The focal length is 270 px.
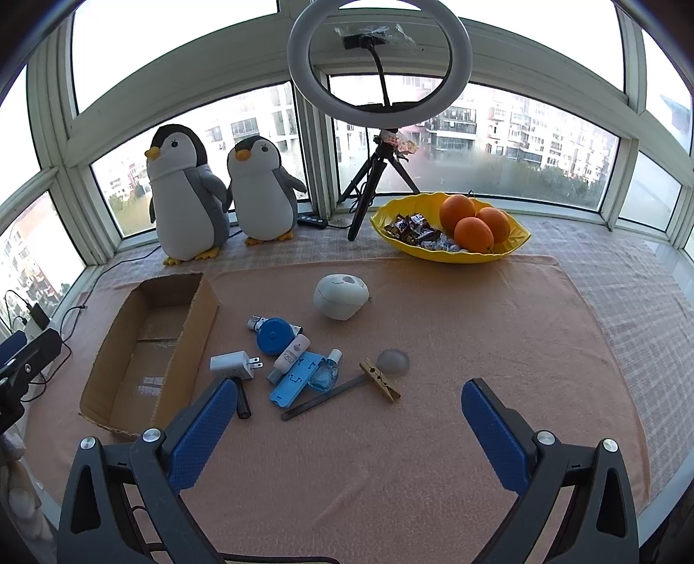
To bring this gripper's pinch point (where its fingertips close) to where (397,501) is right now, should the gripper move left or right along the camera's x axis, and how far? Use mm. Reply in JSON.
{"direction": "right", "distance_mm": 46}

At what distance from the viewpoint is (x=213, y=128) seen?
43.0cm

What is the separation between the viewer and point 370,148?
0.494 metres

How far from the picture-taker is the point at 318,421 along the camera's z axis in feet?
0.881

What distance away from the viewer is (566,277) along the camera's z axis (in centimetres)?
38.7

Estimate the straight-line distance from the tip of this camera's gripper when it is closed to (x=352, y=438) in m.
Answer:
0.164

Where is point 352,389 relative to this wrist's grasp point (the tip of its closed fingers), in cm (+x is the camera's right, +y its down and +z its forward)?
(0.4, 6.4, 16.4)

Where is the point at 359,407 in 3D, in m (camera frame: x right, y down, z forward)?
(0.013, 0.117, 0.277)

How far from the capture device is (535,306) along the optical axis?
0.351 m

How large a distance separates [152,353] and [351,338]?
31.5cm

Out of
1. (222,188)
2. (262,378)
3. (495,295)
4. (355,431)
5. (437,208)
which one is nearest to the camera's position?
(355,431)

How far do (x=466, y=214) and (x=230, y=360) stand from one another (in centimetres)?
45.2

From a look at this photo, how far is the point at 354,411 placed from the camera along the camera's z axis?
27.4 cm

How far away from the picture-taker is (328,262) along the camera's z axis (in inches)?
17.73

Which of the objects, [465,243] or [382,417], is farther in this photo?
[465,243]

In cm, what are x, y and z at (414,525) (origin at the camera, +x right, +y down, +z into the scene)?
(6.2, 21.2, 18.1)

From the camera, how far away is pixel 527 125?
425mm

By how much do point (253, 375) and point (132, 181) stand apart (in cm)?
64.6

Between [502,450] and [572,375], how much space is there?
323 millimetres

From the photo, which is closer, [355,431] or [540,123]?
[355,431]

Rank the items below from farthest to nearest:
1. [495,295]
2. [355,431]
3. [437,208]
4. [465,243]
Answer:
[437,208] → [465,243] → [495,295] → [355,431]

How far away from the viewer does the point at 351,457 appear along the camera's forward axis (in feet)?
0.784

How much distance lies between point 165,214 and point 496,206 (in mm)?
744

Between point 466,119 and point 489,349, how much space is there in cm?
47.9

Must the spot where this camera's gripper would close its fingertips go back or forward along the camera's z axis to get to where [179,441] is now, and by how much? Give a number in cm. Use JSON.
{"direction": "back", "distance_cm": 6.6}

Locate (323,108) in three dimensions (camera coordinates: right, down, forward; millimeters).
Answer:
(-37, -289, 328)
